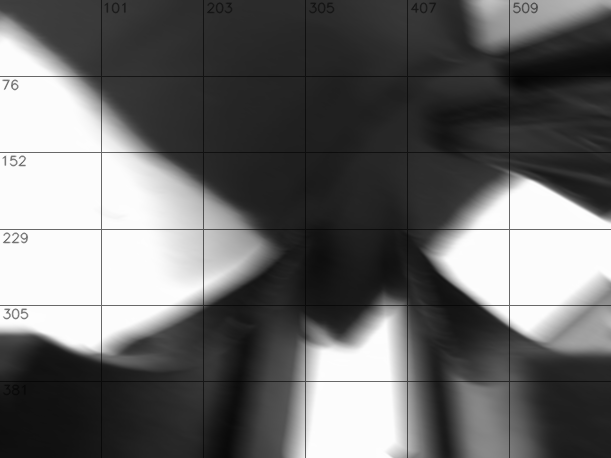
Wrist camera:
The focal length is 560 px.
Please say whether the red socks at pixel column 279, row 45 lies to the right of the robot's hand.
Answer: No.
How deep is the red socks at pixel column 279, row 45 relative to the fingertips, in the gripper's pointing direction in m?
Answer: 0.029 metres.
